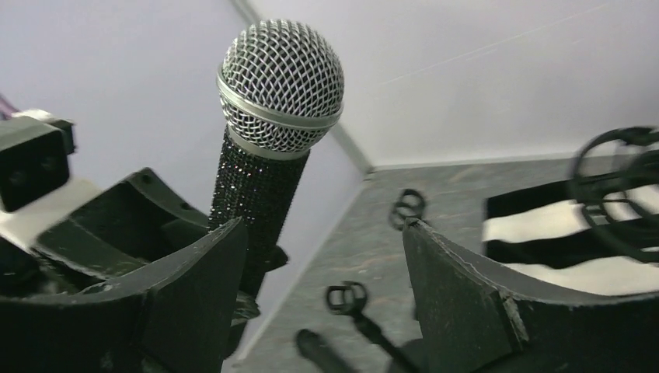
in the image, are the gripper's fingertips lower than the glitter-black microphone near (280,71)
Yes.

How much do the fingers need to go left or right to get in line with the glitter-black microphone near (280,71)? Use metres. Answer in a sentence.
To line the gripper up with the glitter-black microphone near (280,71), it needs to move 0.016 m to the left.

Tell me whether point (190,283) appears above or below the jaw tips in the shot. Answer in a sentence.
In the shot, point (190,283) is below the jaw tips.

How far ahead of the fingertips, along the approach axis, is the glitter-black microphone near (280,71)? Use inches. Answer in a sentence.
Counting only the direction the gripper points, the glitter-black microphone near (280,71) is ahead of the jaw tips by 1.1 in.

